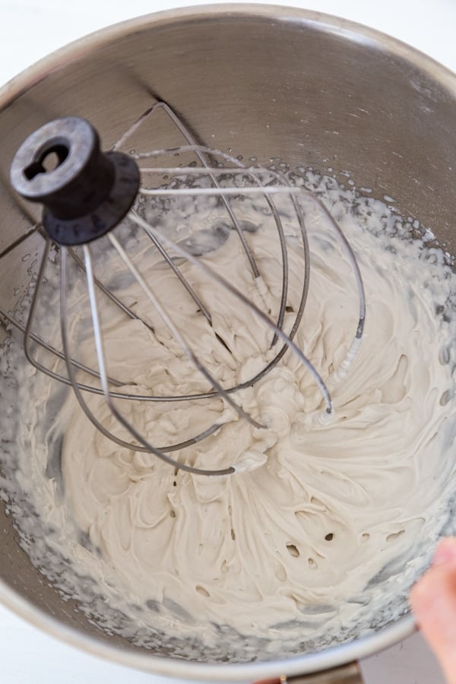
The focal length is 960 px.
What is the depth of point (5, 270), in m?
0.507
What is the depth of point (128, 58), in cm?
48.0
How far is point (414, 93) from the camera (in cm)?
46.8
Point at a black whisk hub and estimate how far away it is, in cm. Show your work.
Pixel: (74, 180)
Opposite edges: (31, 134), (116, 224)
Span in pixels = sqrt((116 - 31)**2 + (224 - 134)**2) = 124 px
True span ~ 4.6 cm
Depth = focal length * true span / span in pixels = 960 * 4.6 / 124 = 35.6 cm
